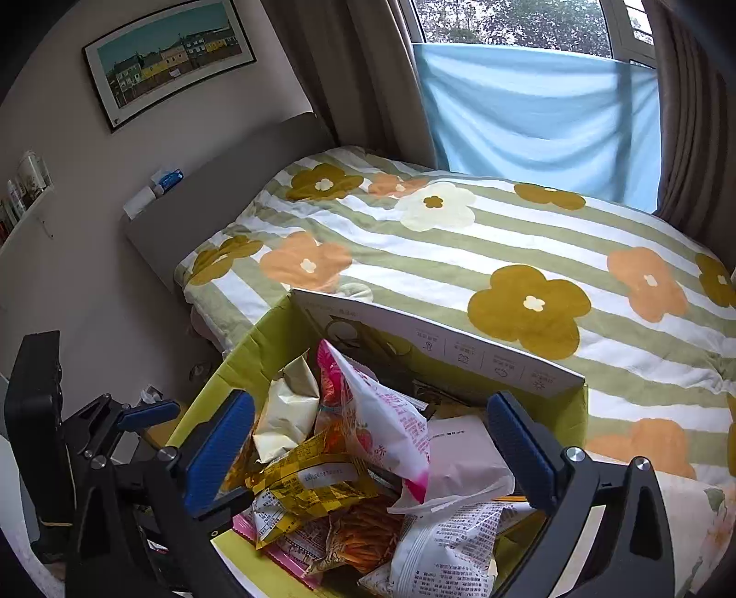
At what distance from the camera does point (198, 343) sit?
42.88 inches

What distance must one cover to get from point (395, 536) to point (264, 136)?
4.611 ft

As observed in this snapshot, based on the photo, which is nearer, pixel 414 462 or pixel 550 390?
pixel 414 462

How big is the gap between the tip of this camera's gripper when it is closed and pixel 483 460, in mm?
90

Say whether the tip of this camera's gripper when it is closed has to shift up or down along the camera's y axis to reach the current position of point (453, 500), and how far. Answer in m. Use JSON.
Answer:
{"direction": "down", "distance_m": 0.072}

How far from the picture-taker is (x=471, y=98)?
920 millimetres

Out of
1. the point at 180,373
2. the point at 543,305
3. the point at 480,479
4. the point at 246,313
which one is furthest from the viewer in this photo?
the point at 180,373

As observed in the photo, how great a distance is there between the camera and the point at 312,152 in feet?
3.96

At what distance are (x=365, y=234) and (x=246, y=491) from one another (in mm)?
834

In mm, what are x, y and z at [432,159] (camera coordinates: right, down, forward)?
(320, -773, 1237)

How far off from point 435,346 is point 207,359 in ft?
4.01

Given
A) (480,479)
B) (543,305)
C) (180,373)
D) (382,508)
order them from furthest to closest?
(180,373), (543,305), (382,508), (480,479)

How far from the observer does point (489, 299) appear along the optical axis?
1.946 ft

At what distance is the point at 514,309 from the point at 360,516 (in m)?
0.53

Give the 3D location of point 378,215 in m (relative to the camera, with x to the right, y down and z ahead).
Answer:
(0.037, -0.341, 0.937)

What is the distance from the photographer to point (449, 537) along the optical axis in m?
0.11

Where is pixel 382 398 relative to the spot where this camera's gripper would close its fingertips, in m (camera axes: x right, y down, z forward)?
(0.007, 0.015, 0.036)

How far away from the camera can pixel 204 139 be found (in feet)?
2.88

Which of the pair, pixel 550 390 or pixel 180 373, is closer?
pixel 550 390

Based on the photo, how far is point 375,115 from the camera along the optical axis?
3.878ft

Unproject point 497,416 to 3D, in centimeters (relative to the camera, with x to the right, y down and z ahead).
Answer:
(5.2, 4.1, 9.9)

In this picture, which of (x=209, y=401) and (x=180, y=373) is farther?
(x=180, y=373)

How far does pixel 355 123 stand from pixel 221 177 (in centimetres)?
70.7

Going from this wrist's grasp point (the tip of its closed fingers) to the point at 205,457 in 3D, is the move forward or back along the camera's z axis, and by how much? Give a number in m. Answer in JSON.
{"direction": "back", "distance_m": 0.060}

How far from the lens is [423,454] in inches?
6.02

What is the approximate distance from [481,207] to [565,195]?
0.34 m

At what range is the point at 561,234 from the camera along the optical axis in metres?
0.66
